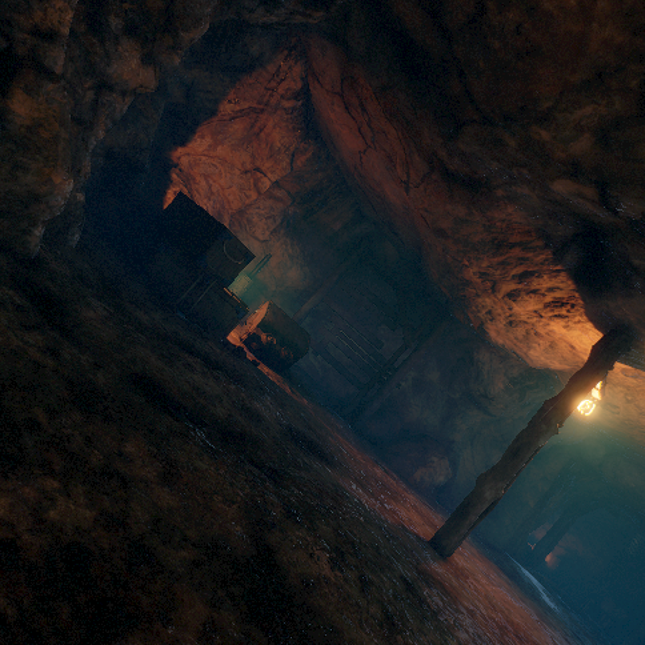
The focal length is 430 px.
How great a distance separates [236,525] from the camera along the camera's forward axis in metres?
2.78

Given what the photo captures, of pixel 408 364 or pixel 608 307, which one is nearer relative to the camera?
pixel 608 307

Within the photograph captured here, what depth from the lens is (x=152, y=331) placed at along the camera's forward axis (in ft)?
17.7

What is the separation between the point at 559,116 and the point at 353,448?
731cm

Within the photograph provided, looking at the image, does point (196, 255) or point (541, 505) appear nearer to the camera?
point (196, 255)

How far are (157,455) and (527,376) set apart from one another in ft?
39.8

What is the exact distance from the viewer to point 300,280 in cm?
1389

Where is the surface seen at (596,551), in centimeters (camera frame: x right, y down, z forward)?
(1362, 1139, 2149)

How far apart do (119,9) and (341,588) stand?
6.25 meters

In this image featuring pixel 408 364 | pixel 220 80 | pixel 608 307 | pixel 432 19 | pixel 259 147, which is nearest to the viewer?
pixel 432 19

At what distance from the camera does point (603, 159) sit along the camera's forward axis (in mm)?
4379

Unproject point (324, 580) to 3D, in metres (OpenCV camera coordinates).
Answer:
(0.01, 1.77, 2.92)

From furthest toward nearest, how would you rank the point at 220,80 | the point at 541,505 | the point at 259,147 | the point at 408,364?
the point at 541,505, the point at 408,364, the point at 259,147, the point at 220,80

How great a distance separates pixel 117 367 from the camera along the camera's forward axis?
3.59m

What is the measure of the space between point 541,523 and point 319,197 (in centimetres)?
1592

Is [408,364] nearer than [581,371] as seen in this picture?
No

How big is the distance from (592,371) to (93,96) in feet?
27.4

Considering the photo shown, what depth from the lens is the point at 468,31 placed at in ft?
13.9

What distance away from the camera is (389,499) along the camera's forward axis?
7.78 m

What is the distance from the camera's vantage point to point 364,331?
43.5ft

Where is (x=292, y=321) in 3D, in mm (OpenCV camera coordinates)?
(-789, -18, 11018)

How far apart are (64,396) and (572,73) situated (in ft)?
15.7

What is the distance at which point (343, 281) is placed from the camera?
1357 cm
